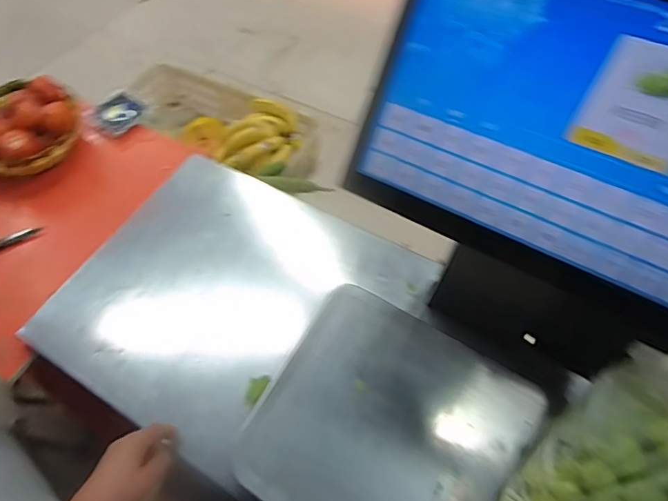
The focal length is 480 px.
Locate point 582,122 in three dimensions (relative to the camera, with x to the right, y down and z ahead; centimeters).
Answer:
(17.8, -9.5, 36.4)

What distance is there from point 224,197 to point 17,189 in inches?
19.71

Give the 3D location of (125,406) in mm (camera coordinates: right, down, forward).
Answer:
(-305, 224, 693)

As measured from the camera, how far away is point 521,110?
379mm

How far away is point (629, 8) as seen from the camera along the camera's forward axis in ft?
1.062

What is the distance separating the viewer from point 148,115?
1.489 meters

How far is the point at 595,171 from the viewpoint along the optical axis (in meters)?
0.377

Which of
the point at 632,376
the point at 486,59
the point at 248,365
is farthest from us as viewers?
the point at 248,365

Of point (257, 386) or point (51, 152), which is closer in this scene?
point (257, 386)

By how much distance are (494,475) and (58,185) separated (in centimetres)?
93.3

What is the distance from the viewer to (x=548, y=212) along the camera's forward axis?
0.401 m

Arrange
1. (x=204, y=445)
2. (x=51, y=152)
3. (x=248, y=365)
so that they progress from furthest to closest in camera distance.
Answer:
(x=51, y=152)
(x=248, y=365)
(x=204, y=445)

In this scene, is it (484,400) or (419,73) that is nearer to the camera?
(419,73)

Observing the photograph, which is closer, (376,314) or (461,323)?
(376,314)

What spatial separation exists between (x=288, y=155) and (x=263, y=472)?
86.9 centimetres

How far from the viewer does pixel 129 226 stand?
83.7cm

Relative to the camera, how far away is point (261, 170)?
1.260 meters

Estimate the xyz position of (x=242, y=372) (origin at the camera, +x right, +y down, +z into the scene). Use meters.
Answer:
(-0.139, 0.176, 0.723)

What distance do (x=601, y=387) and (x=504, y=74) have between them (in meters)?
0.297

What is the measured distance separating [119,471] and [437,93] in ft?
1.694

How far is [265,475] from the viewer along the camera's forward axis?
0.607 meters

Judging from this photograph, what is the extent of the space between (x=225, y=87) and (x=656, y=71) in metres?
1.559

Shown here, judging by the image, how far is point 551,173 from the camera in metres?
0.388
